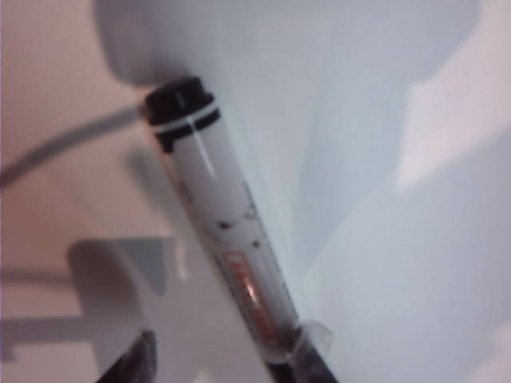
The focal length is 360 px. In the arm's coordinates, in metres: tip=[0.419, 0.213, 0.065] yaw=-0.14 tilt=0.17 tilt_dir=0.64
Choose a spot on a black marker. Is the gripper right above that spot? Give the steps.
Black marker: at (215, 215)
Where the gripper would land: (225, 282)
Offset right in the image: about -0.002 m
Offset up in the image: about 0.029 m
Image right, in the arm's axes = (cos(yaw), sin(yaw)) = (cos(-0.14), sin(-0.14)) = (0.990, -0.140)
Image up, in the arm's axes = (-sin(yaw), cos(yaw)) = (0.140, 0.990)
Move = offset right * image right + offset up * image up = -0.002 * (0.990, -0.140) + 0.029 * (0.140, 0.990) = (0.002, 0.029) m
Target = tip + move = (0.419, 0.213) + (0.002, 0.029) = (0.421, 0.242) m
Distance to move = sqrt(0.002^2 + 0.029^2) = 0.029 m
Lined up (within 0.02 m)? 0.029 >= 0.02, so no
